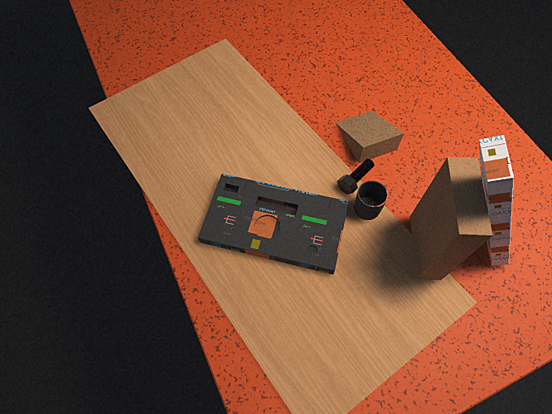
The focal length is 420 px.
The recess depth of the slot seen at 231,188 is 1.2 cm.
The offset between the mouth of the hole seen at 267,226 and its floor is 0.5 cm.
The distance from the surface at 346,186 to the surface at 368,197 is 3.8 cm.
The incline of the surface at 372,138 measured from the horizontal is 27 degrees.
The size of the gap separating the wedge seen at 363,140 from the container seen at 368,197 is 5.6 cm.
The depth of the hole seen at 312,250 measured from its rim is 0.3 cm.
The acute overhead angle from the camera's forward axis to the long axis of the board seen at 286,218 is 74 degrees.
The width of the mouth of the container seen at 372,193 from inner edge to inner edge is 3.7 cm.
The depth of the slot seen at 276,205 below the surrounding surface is 1.2 cm.
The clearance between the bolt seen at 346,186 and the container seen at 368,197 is 0.8 cm.
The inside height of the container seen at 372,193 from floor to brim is 4.1 cm.
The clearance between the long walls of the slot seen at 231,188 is 1.1 cm.
